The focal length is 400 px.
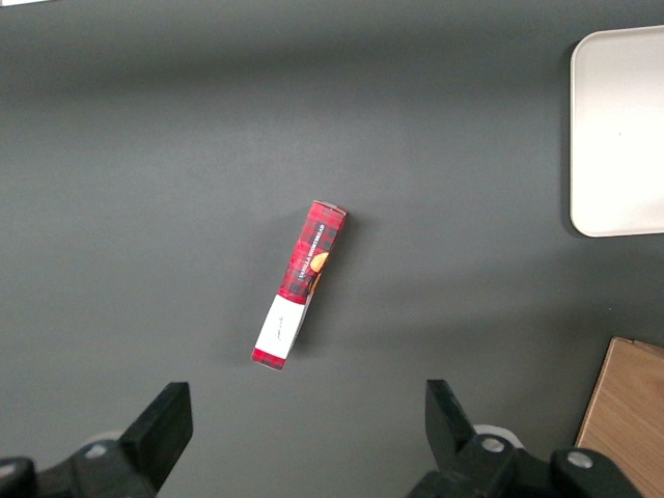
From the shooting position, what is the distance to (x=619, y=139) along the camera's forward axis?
522mm

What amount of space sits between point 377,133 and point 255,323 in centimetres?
31.0

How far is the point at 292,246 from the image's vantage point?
21.74 inches

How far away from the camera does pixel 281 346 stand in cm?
49.1

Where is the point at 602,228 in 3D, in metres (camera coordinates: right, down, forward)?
(0.357, -0.034, 0.534)

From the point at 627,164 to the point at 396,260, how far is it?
32.6 cm

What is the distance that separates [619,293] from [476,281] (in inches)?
7.78

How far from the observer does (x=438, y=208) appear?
538 mm

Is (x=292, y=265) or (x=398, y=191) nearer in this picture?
(x=292, y=265)

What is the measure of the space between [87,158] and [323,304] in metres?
0.379

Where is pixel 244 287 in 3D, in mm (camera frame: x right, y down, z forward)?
(-127, 47, 563)

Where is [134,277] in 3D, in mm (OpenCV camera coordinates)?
(-283, 33, 565)

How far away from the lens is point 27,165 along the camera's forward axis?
0.550 m

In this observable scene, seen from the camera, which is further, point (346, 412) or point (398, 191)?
point (346, 412)

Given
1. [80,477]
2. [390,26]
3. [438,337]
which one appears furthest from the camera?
[438,337]

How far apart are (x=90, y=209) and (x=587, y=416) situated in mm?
752

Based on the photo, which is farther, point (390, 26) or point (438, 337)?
point (438, 337)

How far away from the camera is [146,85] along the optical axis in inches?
20.94

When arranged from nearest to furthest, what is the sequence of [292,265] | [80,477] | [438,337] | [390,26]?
[80,477] → [292,265] → [390,26] → [438,337]

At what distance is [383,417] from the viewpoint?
1.909 feet

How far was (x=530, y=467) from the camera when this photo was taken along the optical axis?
0.320 feet

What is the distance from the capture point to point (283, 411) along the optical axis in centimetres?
58.4

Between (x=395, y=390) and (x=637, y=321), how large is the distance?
347mm
